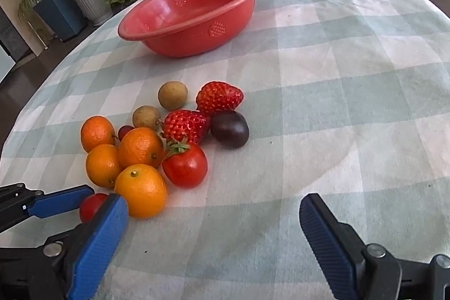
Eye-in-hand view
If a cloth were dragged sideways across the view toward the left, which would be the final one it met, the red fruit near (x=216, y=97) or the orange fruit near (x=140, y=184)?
the orange fruit

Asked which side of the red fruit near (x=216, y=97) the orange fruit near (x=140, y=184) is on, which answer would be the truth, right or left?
left

